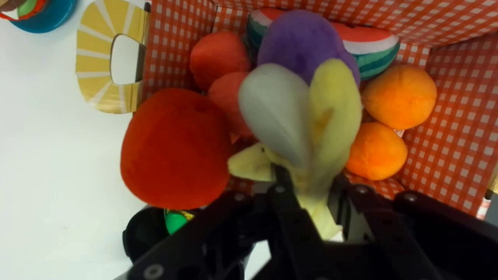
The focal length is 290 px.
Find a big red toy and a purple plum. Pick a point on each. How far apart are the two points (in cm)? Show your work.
Big red toy: at (174, 151), depth ≈ 16.2 cm
Purple plum: at (307, 39), depth ≈ 17.7 cm
Gap in the image plane ≈ 10.4 cm
Depth gap = 17.7 − 16.2 = 1.5 cm
Distance = √(gap in the image plane² + depth gap²) = √(10.4² + 1.5²) = 10.5 cm
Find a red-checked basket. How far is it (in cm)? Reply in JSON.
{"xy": [451, 155], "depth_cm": 23.1}
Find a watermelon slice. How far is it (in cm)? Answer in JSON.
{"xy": [373, 47], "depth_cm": 22.9}
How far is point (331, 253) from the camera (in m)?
0.089
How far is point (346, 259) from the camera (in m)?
0.088
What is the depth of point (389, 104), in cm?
24.3
